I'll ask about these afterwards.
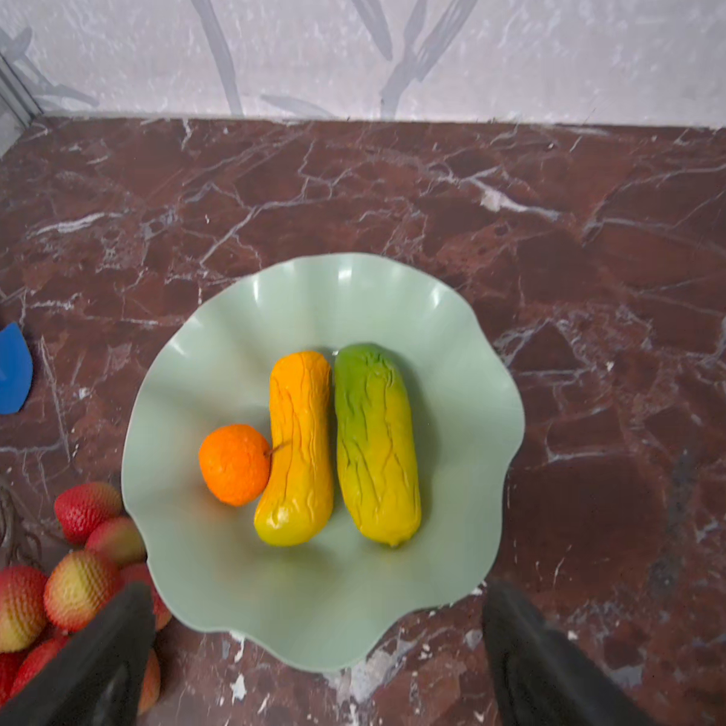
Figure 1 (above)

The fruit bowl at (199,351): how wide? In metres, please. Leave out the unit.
0.214
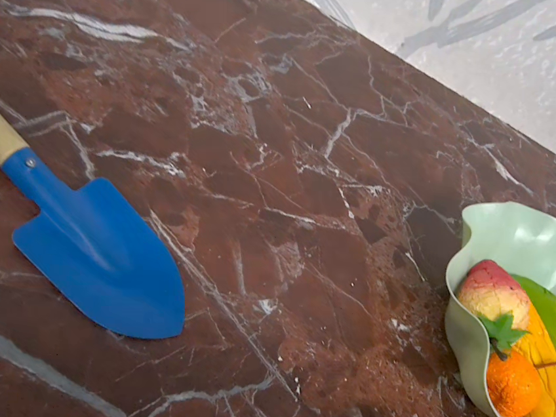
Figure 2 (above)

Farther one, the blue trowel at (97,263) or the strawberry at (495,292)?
strawberry
